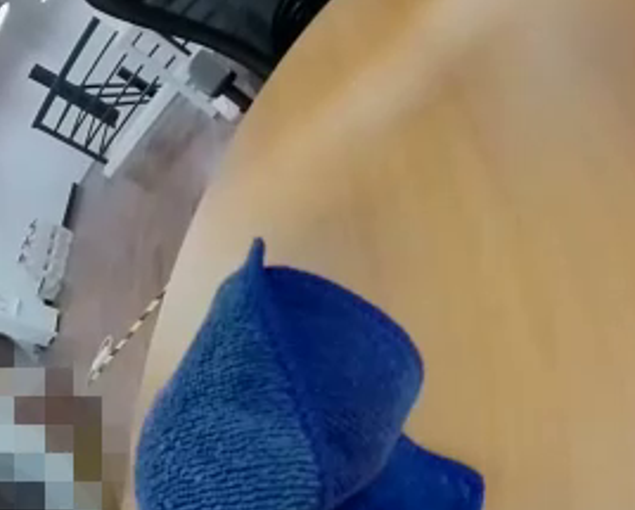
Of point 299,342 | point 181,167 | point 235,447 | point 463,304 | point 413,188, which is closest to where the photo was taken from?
point 235,447

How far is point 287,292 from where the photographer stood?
0.312 ft

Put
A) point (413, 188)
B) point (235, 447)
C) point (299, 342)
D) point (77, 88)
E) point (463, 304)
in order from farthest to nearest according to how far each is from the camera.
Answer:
1. point (77, 88)
2. point (413, 188)
3. point (463, 304)
4. point (299, 342)
5. point (235, 447)

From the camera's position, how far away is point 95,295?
8.272ft

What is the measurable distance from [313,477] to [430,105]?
22.3cm

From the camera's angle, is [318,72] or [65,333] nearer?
[318,72]

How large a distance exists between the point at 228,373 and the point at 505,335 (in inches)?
4.77

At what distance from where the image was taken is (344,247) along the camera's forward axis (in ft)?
0.710

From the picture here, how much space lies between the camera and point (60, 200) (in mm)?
3847

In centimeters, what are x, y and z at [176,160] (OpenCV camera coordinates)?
(-103.0, -76.6, 266.0)

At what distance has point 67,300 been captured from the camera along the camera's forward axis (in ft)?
9.534

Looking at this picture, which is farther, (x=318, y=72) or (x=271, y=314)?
(x=318, y=72)

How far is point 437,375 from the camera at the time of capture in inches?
6.02

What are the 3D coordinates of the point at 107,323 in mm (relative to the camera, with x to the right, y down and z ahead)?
(-1476, 437, 2224)

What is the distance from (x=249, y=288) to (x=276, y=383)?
25 millimetres

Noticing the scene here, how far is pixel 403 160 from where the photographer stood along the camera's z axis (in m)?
0.221

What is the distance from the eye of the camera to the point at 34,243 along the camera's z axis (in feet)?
10.449

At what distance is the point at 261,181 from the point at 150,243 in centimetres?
230.6

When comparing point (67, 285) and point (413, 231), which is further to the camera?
point (67, 285)

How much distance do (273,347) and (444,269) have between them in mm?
121

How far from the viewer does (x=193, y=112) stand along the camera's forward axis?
9.251 ft

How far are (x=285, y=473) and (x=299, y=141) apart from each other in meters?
0.259

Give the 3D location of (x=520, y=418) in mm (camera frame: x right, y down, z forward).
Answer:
(81, 56, 127)
